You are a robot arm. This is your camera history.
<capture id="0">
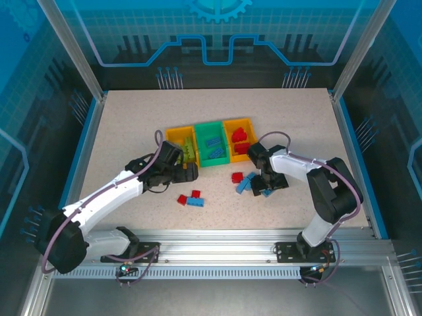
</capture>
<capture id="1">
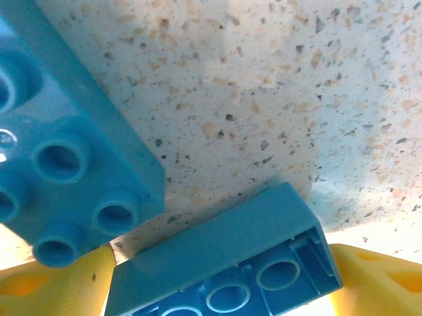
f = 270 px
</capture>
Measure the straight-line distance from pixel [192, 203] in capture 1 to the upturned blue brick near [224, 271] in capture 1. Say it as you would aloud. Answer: Two centimetres.
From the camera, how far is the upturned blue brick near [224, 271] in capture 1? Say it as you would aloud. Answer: Eight centimetres.
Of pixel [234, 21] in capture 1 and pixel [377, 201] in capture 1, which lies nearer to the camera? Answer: Pixel [234, 21] in capture 1.
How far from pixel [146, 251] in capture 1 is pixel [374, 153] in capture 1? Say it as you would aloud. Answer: Eight centimetres.
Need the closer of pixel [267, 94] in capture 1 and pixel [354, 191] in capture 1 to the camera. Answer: Pixel [267, 94] in capture 1.
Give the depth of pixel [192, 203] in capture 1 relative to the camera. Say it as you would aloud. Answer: Nine centimetres.
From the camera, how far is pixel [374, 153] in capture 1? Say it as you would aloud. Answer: Nine centimetres.
